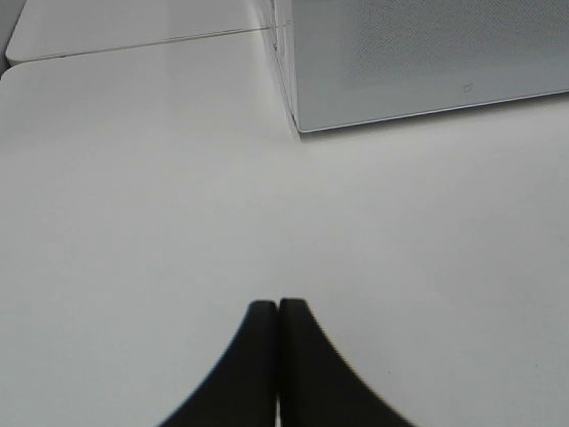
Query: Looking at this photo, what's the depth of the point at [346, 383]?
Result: roughly 8.2 centimetres
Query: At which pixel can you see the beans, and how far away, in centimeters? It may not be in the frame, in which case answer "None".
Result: None
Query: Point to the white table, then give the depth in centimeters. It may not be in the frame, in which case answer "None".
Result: [104, 185], 52.5 centimetres
